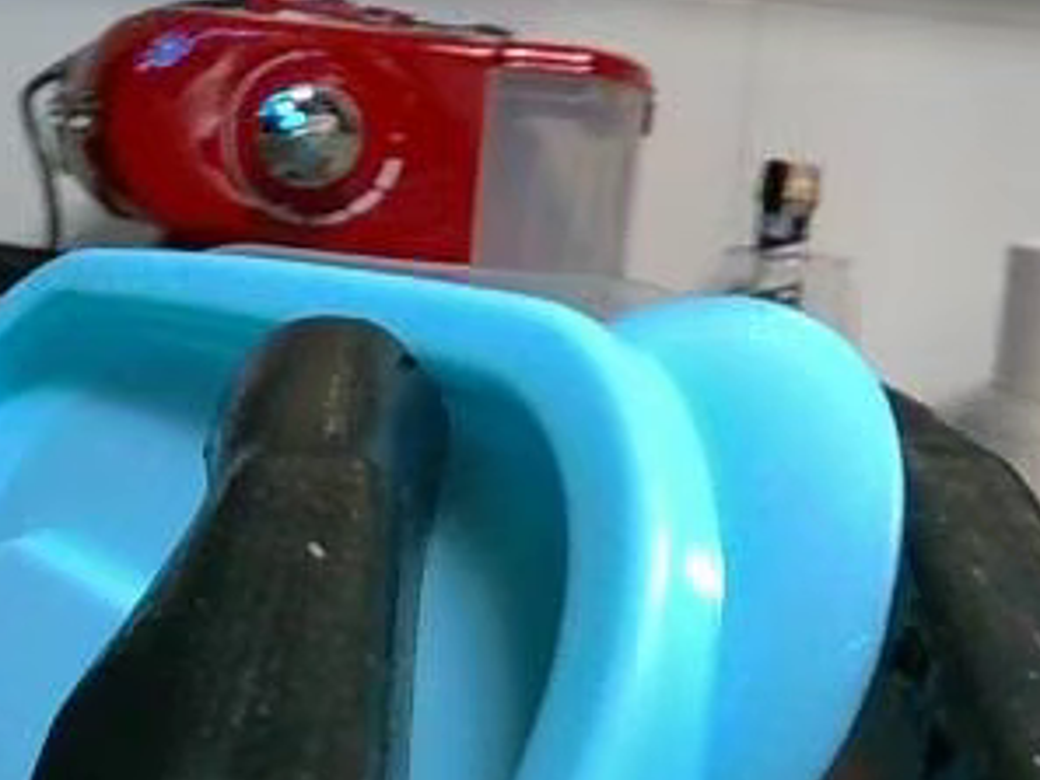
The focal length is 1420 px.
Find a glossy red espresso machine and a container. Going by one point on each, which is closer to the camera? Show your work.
Glossy red espresso machine: at (278, 113), depth ~ 58.2 cm
Container: at (660, 571), depth ~ 7.4 cm
Comparison: 7.4 < 58.2
Answer: container
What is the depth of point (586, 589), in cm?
7.6
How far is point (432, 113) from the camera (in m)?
0.59
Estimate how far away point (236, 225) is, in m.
0.60
